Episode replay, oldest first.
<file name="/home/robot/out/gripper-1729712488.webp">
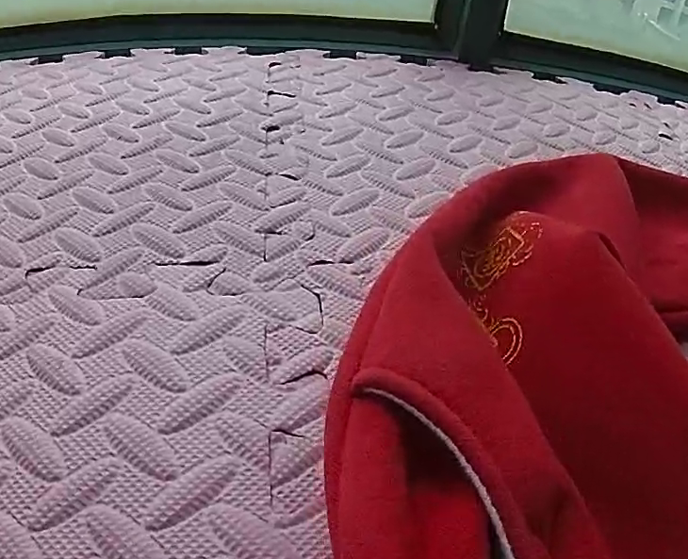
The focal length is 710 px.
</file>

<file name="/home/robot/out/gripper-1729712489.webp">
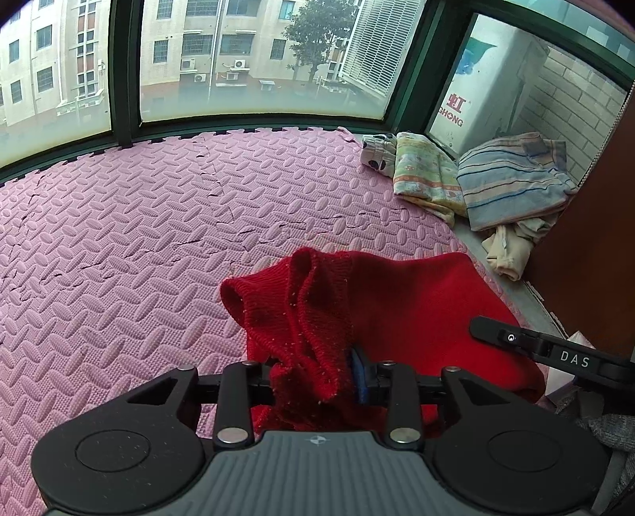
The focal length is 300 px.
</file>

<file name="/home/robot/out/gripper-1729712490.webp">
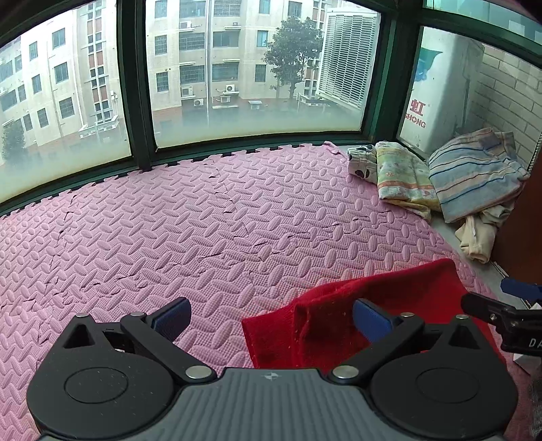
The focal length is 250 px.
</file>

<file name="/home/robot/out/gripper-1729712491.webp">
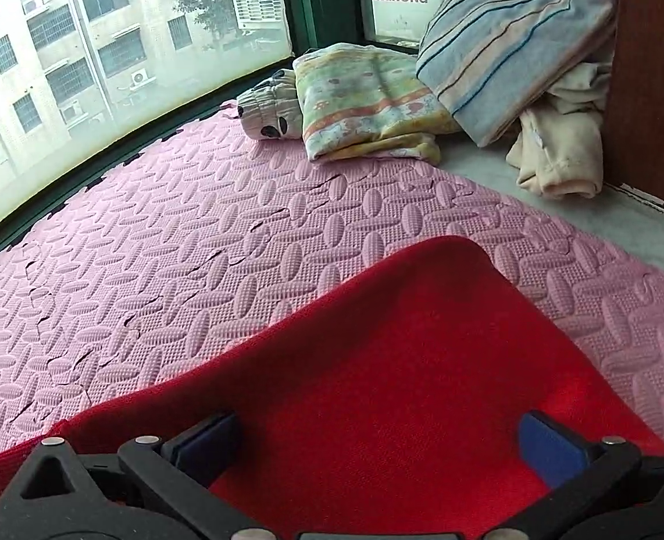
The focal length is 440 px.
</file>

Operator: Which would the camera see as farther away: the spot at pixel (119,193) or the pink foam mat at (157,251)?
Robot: the spot at pixel (119,193)
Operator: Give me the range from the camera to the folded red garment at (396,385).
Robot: 0.144 m
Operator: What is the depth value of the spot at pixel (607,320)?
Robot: 0.195 m
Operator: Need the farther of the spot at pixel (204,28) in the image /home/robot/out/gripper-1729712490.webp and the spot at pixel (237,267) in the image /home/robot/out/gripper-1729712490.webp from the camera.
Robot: the spot at pixel (204,28) in the image /home/robot/out/gripper-1729712490.webp
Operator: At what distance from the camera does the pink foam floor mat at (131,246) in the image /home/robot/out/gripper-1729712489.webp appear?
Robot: 0.266 m
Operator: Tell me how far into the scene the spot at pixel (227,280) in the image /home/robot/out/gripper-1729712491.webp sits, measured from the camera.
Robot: 0.279 m
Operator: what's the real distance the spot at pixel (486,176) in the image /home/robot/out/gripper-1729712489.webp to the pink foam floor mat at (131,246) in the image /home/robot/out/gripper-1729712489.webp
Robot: 0.517 m
